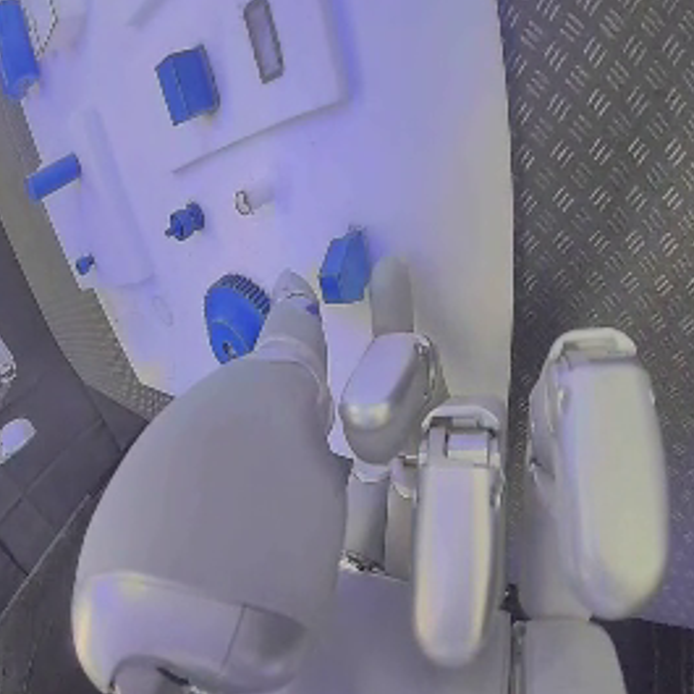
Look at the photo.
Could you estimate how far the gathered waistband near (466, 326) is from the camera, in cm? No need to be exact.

I'd need a view that shows the gathered waistband, and this one doesn't.

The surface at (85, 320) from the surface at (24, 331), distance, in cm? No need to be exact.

70 centimetres

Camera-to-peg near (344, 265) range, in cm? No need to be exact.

13 centimetres

